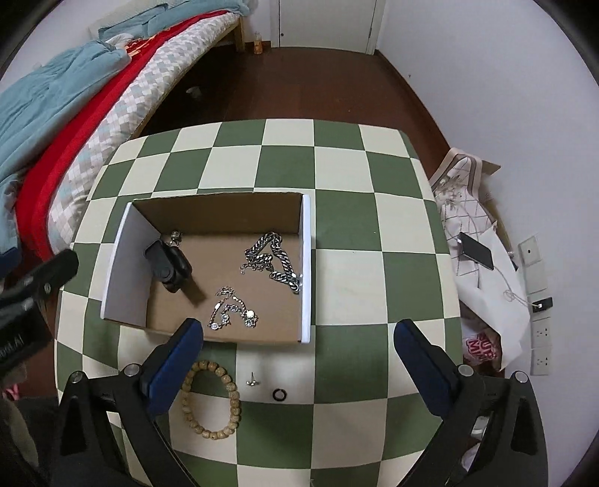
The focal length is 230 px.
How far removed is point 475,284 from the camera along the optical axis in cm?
47.2

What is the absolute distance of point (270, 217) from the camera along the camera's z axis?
21.8 cm

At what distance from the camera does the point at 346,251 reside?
0.24 m

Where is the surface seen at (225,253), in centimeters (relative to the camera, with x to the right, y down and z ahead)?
(-7.7, -0.2, 23.7)

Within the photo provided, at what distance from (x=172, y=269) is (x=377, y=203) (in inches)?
9.33

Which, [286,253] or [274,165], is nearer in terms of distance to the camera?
[286,253]

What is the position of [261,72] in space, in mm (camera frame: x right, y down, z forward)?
(-245, -1205, 1170)

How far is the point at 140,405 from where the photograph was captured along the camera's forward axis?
47 mm

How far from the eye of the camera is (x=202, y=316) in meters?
0.21

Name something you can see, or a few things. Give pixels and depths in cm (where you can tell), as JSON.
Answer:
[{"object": "small ear stud", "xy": [252, 380], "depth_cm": 19.1}, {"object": "black watch", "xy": [168, 266], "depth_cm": 17.6}, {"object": "black ring", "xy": [280, 394]}, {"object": "thin silver chain", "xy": [232, 307]}, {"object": "bottle", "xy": [258, 43]}, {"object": "open cardboard box", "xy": [305, 262], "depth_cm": 16.3}]

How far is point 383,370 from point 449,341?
0.09 m

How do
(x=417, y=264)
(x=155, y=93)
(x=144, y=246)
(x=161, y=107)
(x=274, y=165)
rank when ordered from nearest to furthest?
(x=144, y=246), (x=417, y=264), (x=274, y=165), (x=155, y=93), (x=161, y=107)

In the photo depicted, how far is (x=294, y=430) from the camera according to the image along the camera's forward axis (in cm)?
17.4

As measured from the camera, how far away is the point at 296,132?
310 millimetres

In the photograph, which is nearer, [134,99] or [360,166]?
[360,166]

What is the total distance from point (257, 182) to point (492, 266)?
2.192 feet

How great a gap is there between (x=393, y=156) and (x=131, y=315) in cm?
39.0

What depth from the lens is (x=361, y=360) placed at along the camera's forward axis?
20.2cm
